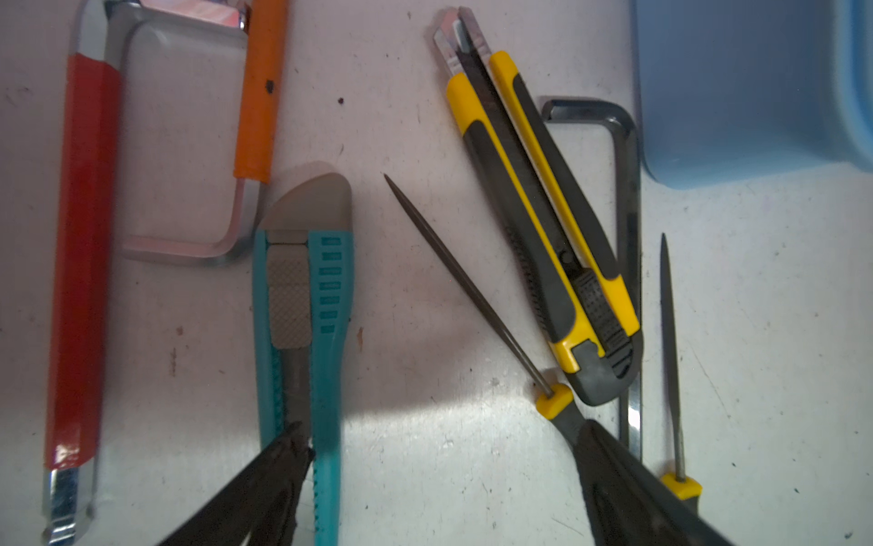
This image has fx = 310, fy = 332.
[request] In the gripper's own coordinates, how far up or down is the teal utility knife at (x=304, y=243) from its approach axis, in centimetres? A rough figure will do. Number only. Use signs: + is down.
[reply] -5
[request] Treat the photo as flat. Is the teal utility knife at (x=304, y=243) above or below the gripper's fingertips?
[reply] above
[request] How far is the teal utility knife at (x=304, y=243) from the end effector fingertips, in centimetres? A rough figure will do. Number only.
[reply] 8
